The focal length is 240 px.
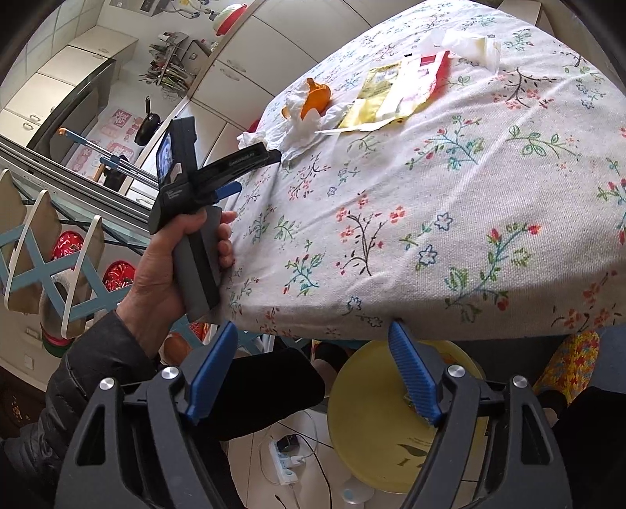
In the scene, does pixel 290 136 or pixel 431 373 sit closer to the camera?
pixel 431 373

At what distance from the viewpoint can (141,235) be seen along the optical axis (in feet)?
1.842

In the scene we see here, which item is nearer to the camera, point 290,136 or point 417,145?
point 417,145

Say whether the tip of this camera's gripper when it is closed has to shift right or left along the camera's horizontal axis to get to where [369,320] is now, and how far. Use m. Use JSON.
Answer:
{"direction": "right", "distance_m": 0.029}

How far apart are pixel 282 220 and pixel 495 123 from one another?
187mm

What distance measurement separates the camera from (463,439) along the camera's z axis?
4.2cm

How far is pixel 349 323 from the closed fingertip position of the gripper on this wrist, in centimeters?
2.0

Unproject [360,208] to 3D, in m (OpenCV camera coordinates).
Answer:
(0.030, -0.034, 0.148)

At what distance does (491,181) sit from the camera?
0.085m

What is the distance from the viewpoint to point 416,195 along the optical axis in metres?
0.118

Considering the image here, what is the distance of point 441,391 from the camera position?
66 millimetres

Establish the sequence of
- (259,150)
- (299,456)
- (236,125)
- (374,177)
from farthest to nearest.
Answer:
(236,125), (299,456), (259,150), (374,177)

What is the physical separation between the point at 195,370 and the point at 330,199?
144 mm

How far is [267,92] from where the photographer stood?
117.7 centimetres

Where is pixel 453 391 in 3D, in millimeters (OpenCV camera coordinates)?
(48, 44, 63)

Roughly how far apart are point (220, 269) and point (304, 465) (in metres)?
0.648

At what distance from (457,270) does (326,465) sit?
0.685 meters

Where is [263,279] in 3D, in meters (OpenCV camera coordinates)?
(-0.042, 0.014, 0.201)

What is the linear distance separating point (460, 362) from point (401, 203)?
0.198 meters

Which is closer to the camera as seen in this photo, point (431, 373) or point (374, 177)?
point (431, 373)

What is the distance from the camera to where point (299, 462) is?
0.529 metres

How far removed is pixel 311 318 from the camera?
149 mm

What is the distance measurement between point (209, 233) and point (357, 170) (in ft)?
0.536

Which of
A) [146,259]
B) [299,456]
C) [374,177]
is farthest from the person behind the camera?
[299,456]

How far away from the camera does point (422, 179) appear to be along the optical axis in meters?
0.119

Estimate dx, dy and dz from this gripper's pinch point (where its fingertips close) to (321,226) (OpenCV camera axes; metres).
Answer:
(0.005, -0.062, 0.040)

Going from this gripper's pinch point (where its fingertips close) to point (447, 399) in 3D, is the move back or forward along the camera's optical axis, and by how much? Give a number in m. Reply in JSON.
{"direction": "back", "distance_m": 0.068}
